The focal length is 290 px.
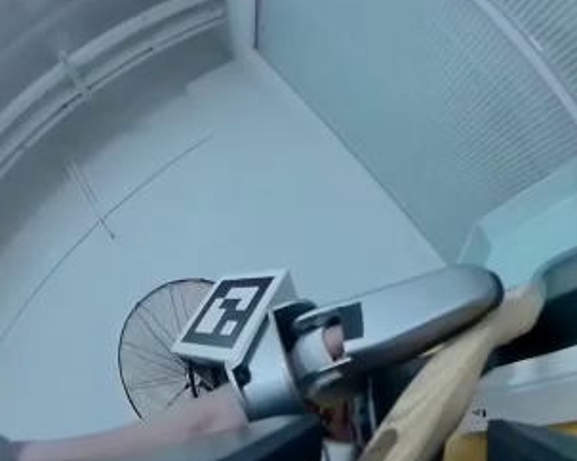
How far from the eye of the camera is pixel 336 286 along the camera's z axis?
159.8 cm

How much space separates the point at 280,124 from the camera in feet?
6.43

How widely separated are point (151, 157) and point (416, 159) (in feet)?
5.47

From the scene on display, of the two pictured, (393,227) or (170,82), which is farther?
(170,82)

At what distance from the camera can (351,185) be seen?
1746 mm

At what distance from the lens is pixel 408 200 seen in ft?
4.92

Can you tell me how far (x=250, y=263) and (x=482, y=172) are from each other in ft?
4.20

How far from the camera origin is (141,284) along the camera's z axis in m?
1.71

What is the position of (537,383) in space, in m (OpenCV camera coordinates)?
(0.160, 0.103, 0.124)

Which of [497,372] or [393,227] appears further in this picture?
[393,227]

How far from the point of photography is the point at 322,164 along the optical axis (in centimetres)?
181.4

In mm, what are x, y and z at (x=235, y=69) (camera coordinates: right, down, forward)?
(-452, -1198, 2183)

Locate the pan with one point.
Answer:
(549, 235)

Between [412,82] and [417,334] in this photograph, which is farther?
[412,82]

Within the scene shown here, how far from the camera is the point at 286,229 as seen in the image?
1.72m

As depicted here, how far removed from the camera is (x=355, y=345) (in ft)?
0.42

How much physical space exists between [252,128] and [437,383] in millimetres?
2045

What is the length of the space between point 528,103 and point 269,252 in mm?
1422
